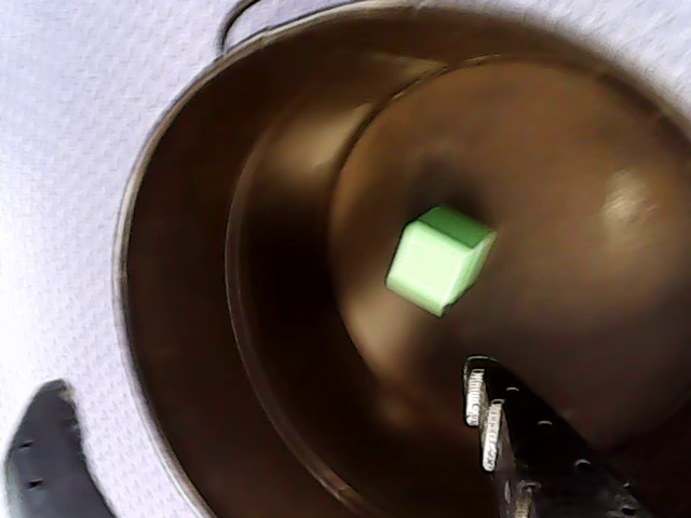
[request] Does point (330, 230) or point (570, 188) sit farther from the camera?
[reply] point (330, 230)
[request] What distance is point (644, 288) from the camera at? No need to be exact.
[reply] about 0.16 m
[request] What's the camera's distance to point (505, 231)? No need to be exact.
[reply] about 0.18 m
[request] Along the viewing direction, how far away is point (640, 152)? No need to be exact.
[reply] about 0.16 m
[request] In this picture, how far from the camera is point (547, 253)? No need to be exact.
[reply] about 0.18 m
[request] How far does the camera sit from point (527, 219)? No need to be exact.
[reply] about 0.18 m
